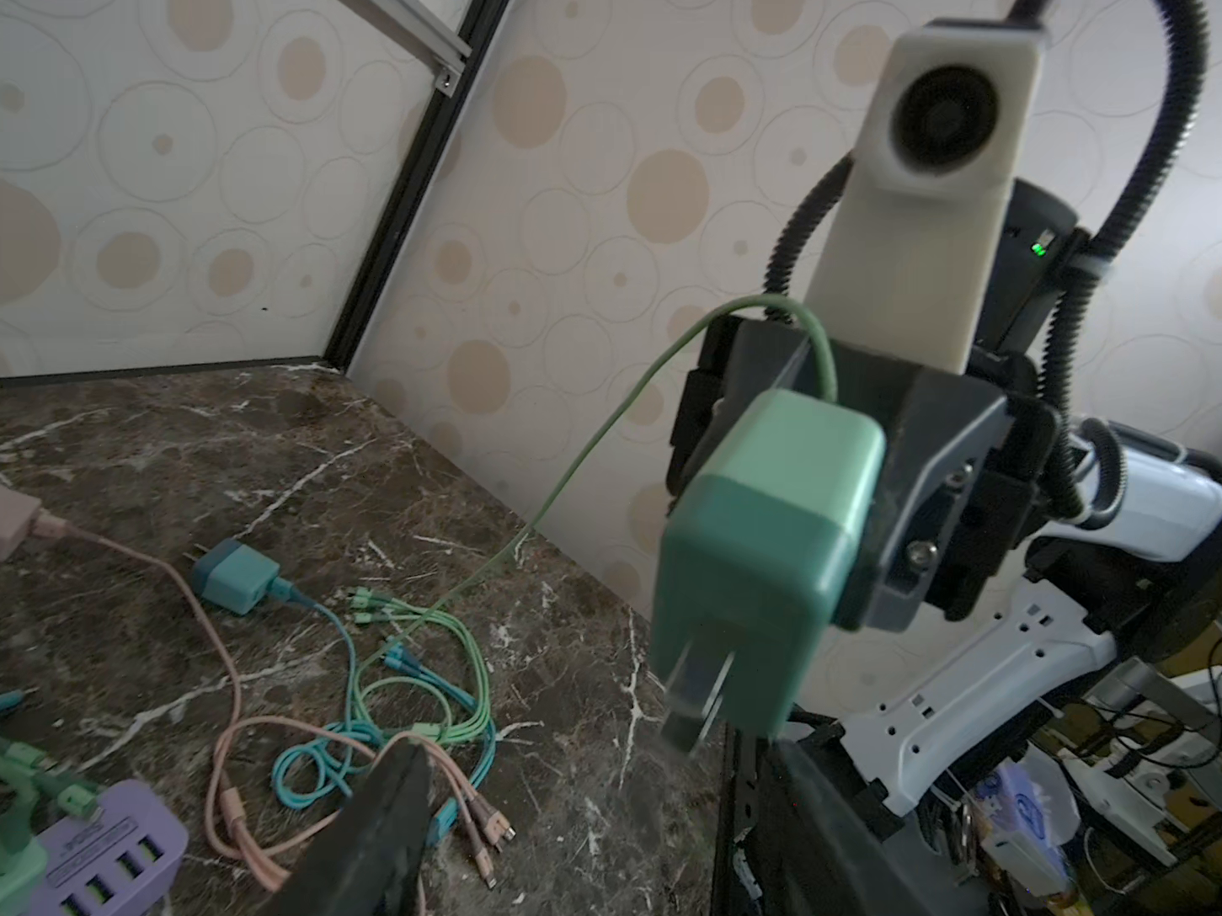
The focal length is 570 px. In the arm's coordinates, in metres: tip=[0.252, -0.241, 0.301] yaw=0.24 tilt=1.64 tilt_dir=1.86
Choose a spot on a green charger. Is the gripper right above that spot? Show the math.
Green charger: pixel (761, 535)
Going straight down, the gripper lands at: (583, 775)
Offset right in the picture ≈ 0.004 m
Offset up in the picture ≈ 0.007 m
Picture right, in the arm's axes = (cos(yaw), sin(yaw)) = (cos(0.24), sin(0.24)) = (0.971, 0.238)
Picture up, in the arm's axes = (-sin(yaw), cos(yaw)) = (-0.238, 0.971)
Move = offset right · picture right + offset up · picture up = 0.004 · (0.971, 0.238) + 0.007 · (-0.238, 0.971) = (0.002, 0.008) m
Goal = tip + move = (0.252, -0.241) + (0.002, 0.008) = (0.254, -0.233) m
Distance to move = √(0.002² + 0.008²) = 0.008 m
Lined up (within 0.02 m)? 0.008 < 0.02, so yes
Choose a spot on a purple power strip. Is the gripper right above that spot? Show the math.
Purple power strip: pixel (116, 857)
Going straight down, the gripper lands at: (583, 775)
Offset right in the picture ≈ -0.094 m
Offset up in the picture ≈ 0.112 m (as if seen from straight overhead; perspective puts the point's pixel below the landing spot)
Picture right, in the arm's axes = (cos(yaw), sin(yaw)) = (cos(0.24), sin(0.24)) = (0.971, 0.238)
Picture up, in the arm's axes = (-sin(yaw), cos(yaw)) = (-0.238, 0.971)
Move = offset right · picture right + offset up · picture up = -0.094 · (0.971, 0.238) + 0.112 · (-0.238, 0.971) = (-0.118, 0.086) m
Goal = tip + move = (0.252, -0.241) + (-0.118, 0.086) = (0.134, -0.155) m
Distance to move = √((-0.118)² + 0.086²) = 0.146 m
Lined up (within 0.02 m)? 0.146 ≥ 0.02, so no
